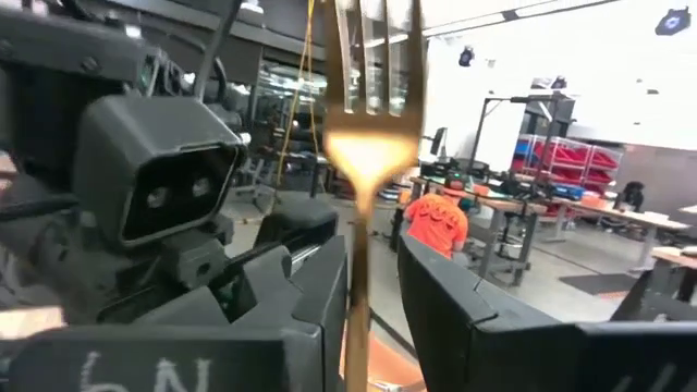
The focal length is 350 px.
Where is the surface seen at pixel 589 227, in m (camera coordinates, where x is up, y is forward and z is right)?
(-0.595, 5.957, 4.146)

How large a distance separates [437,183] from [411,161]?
11.837 feet

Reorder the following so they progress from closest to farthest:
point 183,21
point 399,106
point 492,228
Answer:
point 399,106 < point 492,228 < point 183,21

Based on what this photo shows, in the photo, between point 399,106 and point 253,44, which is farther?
point 253,44

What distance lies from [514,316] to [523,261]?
12.645 feet

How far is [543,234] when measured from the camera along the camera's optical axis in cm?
524.7

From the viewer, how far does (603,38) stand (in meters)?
4.718

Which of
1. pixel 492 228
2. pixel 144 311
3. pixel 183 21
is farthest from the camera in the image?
pixel 183 21

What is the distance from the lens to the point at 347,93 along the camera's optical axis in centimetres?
11.3

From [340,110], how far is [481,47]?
594.3cm

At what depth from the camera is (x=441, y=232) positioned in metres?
2.708

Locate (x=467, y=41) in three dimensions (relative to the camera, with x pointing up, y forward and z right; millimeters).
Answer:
(2249, 5258, 1817)

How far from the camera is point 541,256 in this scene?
4.303 meters

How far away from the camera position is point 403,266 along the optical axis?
0.321ft

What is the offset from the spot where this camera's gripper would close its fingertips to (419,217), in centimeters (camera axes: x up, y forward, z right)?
(-17.9, 268.3, 56.8)

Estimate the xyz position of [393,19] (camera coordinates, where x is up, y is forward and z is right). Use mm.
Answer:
(54, 109, 15)

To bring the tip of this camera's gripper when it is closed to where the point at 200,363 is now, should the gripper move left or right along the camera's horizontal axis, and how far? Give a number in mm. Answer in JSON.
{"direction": "left", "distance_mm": 24}

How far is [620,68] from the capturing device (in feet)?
16.578

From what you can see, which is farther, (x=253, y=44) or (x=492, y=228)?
(x=253, y=44)

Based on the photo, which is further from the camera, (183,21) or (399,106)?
(183,21)

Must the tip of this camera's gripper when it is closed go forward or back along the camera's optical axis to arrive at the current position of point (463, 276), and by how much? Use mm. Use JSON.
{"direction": "back", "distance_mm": 31}

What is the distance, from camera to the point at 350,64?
0.366ft

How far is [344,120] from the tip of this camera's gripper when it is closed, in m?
0.044

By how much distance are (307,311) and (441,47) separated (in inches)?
227.50

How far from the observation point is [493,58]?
17.510ft

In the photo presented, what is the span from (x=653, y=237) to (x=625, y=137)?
57.30 inches

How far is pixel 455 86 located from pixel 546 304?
128.99 inches
